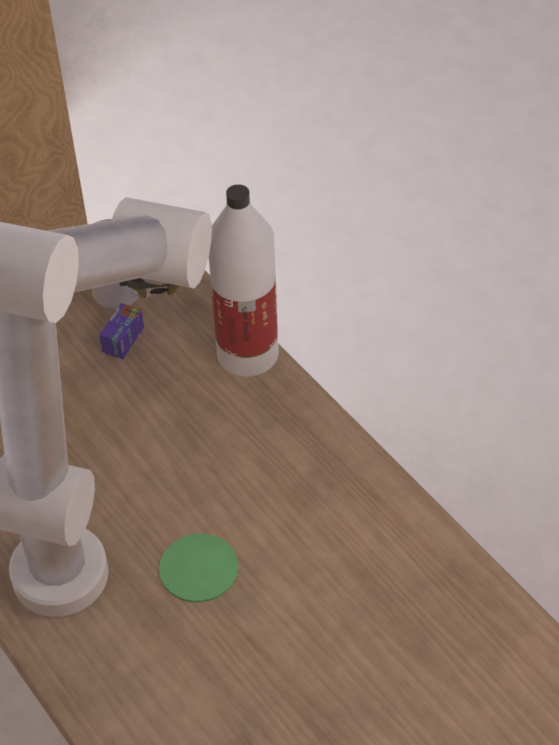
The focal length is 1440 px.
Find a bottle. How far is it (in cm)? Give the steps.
Location: (244, 287)
Endpoints: (210, 281), (275, 278)
Span in pixels = sqrt((275 - 210)^2 + (281 - 278)^2) = 65 px
Real span: about 8.6 cm
Distance = focal length * real span / span in pixels = 1440 * 8.6 / 65 = 190.5 cm
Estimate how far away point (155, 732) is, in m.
1.686
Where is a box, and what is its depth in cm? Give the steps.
Location: (121, 331)
Endpoints: (106, 354), (137, 308)
Span in pixels = sqrt((137 - 106)^2 + (354 - 308)^2) = 55 px
Real span: about 7.9 cm
Distance = focal length * real span / span in pixels = 1440 * 7.9 / 55 = 206.8 cm
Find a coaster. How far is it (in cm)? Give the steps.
Location: (199, 567)
Endpoints: (159, 567), (237, 567)
Span in pixels = 237 - 159 = 78 px
Real span: about 9.9 cm
Distance = focal length * real span / span in pixels = 1440 * 9.9 / 78 = 182.8 cm
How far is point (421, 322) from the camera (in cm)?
294.3
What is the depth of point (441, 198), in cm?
317.9
